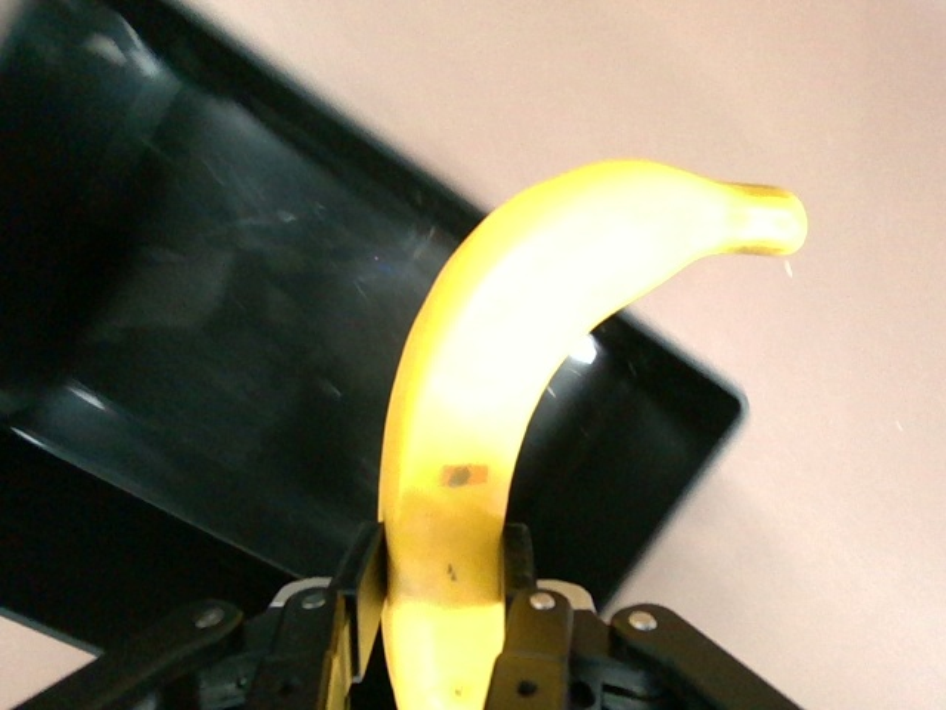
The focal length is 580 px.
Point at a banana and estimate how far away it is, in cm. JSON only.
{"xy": [583, 243], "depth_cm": 12.4}
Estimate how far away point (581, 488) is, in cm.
33.4
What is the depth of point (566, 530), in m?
0.324
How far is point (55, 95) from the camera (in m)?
0.237
